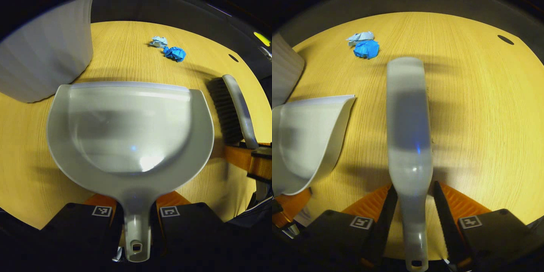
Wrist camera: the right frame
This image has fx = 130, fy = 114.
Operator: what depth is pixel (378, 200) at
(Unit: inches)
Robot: Roughly 3.6in from the viewpoint.
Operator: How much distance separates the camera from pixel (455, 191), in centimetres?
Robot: 10.0cm, roughly.
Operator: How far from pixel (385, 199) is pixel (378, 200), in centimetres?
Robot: About 0.6cm.
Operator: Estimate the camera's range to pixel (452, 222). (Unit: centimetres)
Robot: 6.0cm.
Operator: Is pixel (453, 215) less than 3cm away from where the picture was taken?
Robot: nope
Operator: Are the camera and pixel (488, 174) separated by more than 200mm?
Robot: nope
